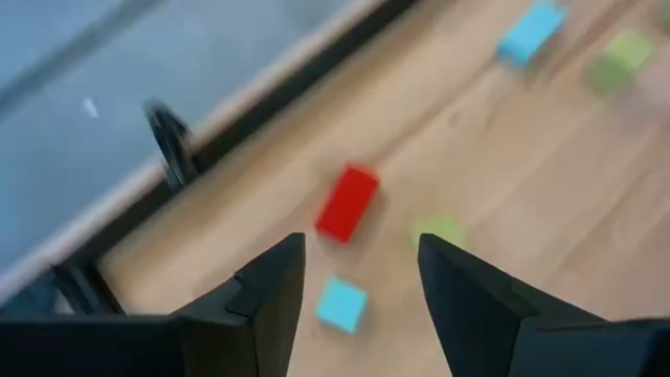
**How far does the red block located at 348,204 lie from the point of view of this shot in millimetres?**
Approx. 261 millimeters

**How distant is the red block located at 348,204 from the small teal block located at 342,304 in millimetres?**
Approx. 73 millimeters

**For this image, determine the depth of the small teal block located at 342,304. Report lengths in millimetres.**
Approx. 244 millimeters

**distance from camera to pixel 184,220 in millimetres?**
Approx. 283 millimeters

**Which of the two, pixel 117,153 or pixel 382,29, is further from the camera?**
Pixel 117,153

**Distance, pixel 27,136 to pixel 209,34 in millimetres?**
Approx. 762 millimeters

